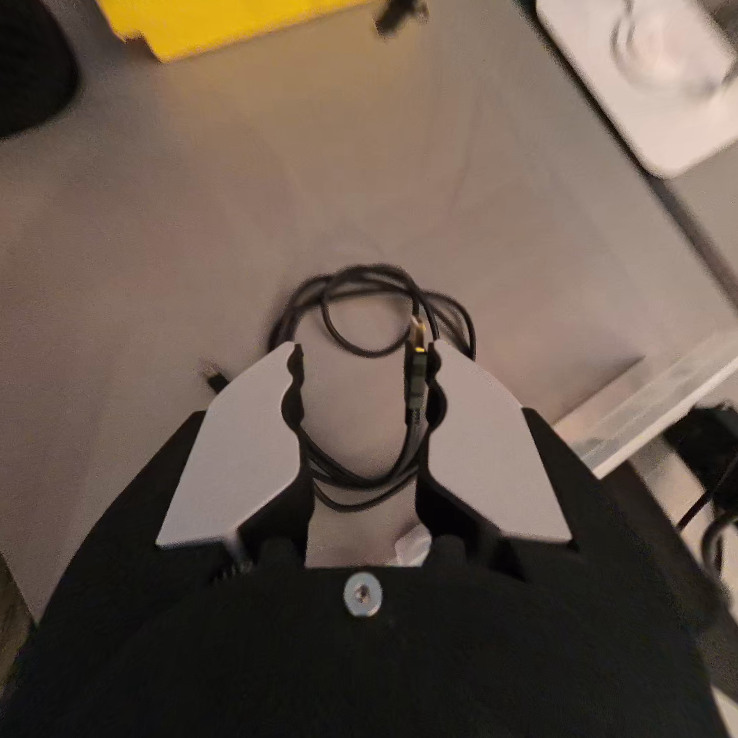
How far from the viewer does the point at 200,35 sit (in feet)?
0.850

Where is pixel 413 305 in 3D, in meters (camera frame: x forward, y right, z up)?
(0.265, 0.035, 0.051)

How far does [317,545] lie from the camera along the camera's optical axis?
23.2cm

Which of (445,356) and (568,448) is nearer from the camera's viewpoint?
(568,448)

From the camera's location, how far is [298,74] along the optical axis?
0.280m

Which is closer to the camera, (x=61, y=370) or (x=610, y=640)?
(x=610, y=640)

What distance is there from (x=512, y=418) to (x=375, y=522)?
0.182 metres

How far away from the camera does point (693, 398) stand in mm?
169

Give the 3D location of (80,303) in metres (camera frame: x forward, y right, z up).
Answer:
(0.234, -0.206, 0.046)

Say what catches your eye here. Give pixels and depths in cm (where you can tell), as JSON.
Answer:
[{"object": "plug", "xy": [418, 379]}, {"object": "coil", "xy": [370, 310], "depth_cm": 26.1}]

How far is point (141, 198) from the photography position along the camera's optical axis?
250 millimetres

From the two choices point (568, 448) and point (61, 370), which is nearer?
point (568, 448)

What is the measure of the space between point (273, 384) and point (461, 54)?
0.376m

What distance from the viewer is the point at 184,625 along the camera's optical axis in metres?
0.048

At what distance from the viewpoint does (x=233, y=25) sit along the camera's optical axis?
26.4 centimetres

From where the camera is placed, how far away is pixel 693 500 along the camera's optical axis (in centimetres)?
27.1

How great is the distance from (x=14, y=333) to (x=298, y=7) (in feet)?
1.116

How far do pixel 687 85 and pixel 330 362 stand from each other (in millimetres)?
444
